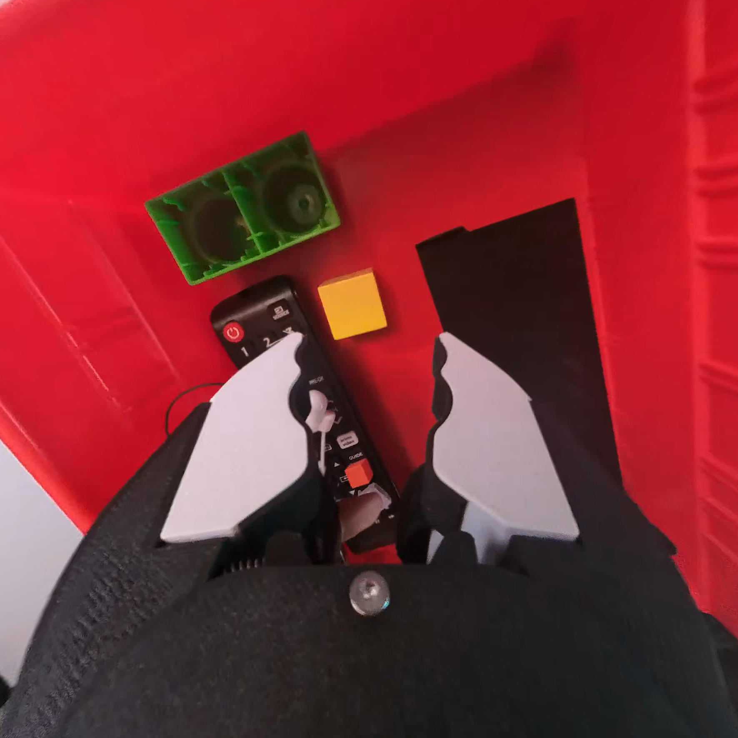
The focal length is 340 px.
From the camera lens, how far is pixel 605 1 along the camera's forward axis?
105mm

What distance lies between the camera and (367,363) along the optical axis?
0.18 meters

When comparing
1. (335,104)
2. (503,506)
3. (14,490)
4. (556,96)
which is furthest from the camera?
(14,490)

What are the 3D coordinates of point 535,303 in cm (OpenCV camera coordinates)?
(8.5, -3.4, 16.9)

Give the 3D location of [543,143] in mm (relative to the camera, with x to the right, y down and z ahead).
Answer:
(77, -99, 143)

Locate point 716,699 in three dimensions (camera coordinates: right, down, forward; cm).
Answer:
(4.4, 4.2, 4.3)

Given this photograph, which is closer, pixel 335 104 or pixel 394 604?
pixel 394 604

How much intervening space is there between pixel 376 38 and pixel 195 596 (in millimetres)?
133

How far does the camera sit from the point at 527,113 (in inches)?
5.47

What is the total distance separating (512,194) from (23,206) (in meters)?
0.18

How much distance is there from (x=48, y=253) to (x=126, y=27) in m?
0.07

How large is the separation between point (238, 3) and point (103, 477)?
123 mm

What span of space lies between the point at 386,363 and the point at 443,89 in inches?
4.77

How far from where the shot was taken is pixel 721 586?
161 mm

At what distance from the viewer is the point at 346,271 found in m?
0.16

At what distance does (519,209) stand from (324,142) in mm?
92

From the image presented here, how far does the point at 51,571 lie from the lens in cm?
27.1

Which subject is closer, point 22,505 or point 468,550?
point 468,550

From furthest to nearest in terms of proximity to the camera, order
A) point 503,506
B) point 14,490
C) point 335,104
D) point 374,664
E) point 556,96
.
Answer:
point 14,490 → point 556,96 → point 335,104 → point 503,506 → point 374,664

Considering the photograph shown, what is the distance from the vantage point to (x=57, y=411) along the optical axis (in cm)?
9.6

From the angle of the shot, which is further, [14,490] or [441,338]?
[14,490]

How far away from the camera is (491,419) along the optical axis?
85 millimetres

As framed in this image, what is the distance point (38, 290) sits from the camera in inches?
3.89
